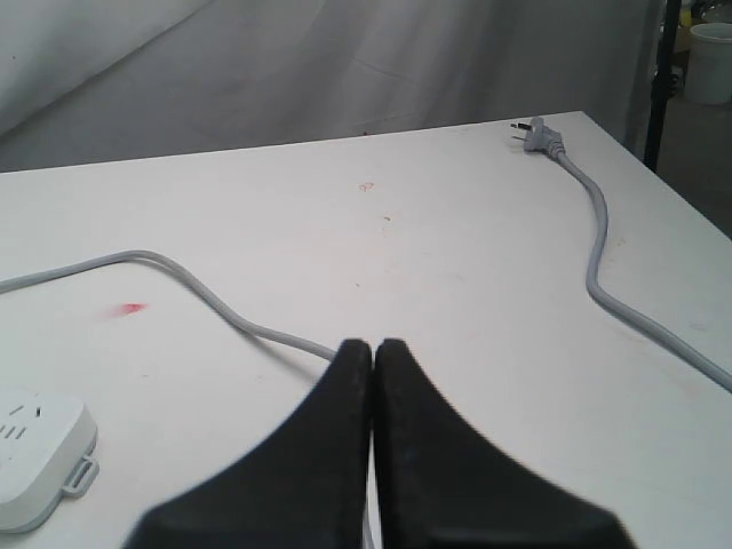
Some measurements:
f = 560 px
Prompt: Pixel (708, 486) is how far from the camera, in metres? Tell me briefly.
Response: Along the camera's viewing axis, pixel (708, 486) is 0.279 metres out.

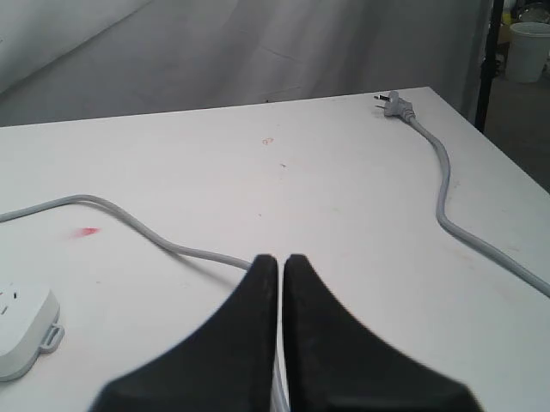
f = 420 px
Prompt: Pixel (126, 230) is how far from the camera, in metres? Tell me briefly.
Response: Along the camera's viewing axis, pixel (126, 230) is 0.424 metres out.

